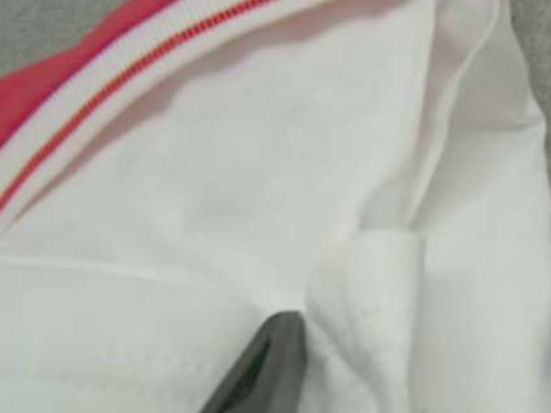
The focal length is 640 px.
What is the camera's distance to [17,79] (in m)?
0.184

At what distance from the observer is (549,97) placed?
113mm

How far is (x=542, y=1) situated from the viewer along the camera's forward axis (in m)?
0.127

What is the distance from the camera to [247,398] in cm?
8.6
